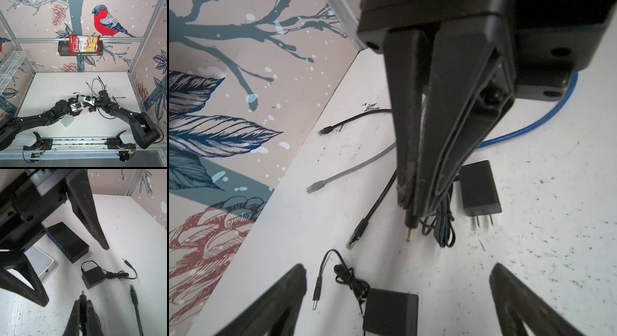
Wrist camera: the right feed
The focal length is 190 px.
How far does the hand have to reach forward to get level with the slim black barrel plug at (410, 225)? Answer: about 0.6 in
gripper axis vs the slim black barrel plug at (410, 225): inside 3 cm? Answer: yes
